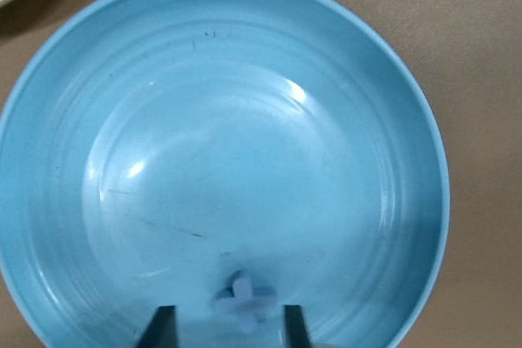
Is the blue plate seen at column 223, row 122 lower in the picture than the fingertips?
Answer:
No.
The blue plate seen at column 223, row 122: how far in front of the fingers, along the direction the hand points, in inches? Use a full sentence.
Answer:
Only counting the approach direction, the blue plate seen at column 223, row 122 is forward of the fingertip plane by 1.1 in.
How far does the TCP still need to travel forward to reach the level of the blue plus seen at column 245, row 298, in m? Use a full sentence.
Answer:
Depth-wise, along the approach, the blue plus seen at column 245, row 298 lies in front of the fingers by 0.024 m.
